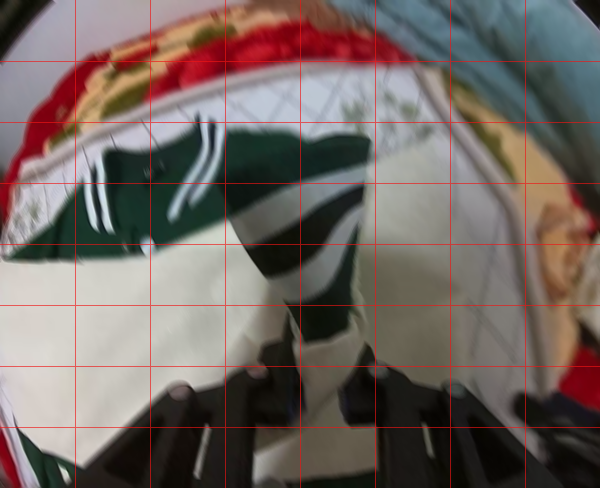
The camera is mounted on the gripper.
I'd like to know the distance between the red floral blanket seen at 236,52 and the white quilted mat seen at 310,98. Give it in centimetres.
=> 20.3cm
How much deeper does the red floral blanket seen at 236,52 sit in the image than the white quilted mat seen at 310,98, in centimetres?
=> 6.1cm
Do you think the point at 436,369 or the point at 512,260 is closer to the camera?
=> the point at 436,369
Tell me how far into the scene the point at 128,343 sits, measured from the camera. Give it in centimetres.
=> 16.2cm
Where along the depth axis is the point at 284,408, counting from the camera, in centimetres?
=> 6.4cm
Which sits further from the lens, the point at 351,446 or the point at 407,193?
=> the point at 407,193
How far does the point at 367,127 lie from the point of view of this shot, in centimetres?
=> 24.9cm
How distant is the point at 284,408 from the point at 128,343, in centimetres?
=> 17.1cm
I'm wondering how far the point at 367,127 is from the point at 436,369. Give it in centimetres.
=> 24.0cm
